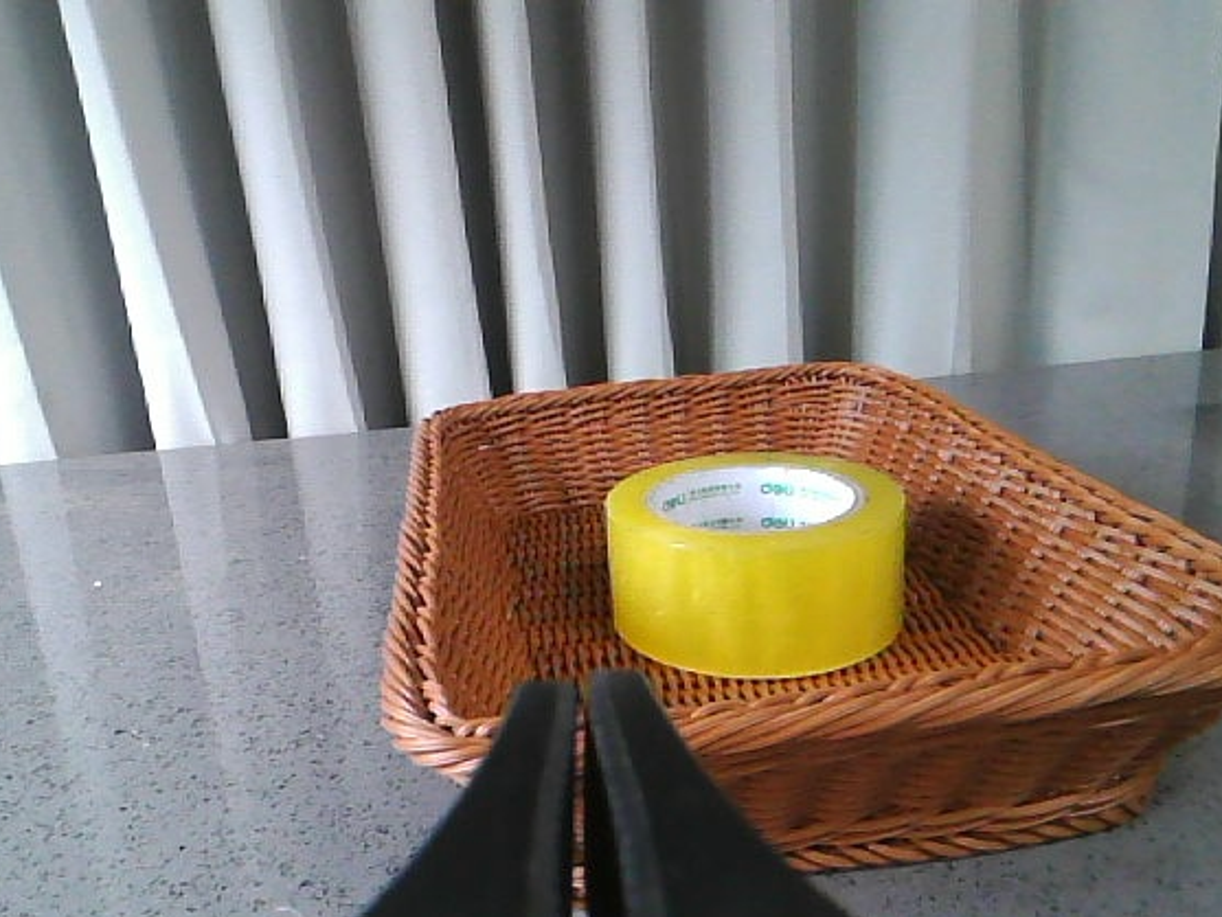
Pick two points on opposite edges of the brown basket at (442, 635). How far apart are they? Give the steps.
Real size ≈ 26.3 cm
Edges: (409, 506), (1218, 718)
Apparent size = √((1218 − 409)² + (718 − 506)²) = 836 px
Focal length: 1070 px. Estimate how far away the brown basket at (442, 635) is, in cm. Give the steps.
Distance from the camera = focal length × real size / apparent size = 1070 × 26.3 / 836 = 33.7 cm
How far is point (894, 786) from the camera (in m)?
0.275
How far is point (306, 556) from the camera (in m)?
0.537
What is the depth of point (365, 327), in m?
0.753
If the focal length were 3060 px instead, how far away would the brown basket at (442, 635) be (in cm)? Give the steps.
Distance from the camera = focal length × real size / apparent size = 3060 × 26.3 / 836 = 96.3 cm
